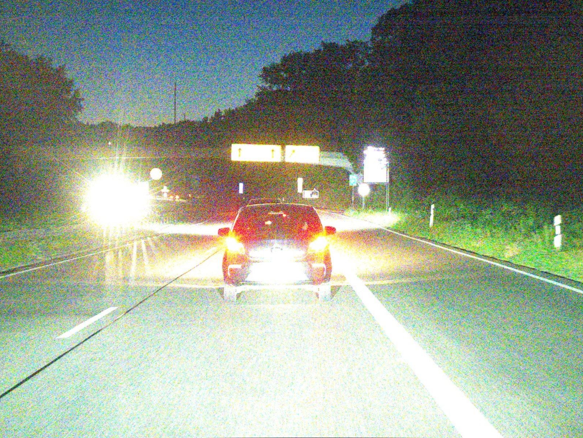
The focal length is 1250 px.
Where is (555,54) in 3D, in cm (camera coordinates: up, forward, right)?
(512, 3910, 830)

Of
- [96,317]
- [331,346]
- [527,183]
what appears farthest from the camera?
[527,183]

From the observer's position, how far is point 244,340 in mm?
13843

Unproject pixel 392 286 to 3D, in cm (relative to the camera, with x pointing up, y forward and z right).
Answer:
(-116, 2161, 176)

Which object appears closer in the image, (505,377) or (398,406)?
(398,406)

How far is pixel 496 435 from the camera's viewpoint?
26.6ft

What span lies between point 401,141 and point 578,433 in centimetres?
7174

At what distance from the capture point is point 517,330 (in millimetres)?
14507

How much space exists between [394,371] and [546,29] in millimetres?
29734

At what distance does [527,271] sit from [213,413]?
680 inches

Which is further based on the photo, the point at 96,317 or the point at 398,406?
the point at 96,317

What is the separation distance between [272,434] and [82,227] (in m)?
35.3

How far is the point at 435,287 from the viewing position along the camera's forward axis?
21.5 metres

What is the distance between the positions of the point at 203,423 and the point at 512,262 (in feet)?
66.9

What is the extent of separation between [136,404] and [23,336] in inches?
211

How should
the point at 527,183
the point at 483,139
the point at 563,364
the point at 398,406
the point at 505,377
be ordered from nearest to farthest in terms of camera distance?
the point at 398,406 → the point at 505,377 → the point at 563,364 → the point at 527,183 → the point at 483,139

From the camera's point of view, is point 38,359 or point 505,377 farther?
point 38,359

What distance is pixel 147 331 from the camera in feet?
48.4

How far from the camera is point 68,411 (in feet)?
30.1

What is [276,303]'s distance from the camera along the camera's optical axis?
18437 mm

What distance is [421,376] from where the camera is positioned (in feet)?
35.3

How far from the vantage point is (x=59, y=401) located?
376 inches

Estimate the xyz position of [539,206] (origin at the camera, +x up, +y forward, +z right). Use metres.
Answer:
(0.39, 39.26, 7.80)
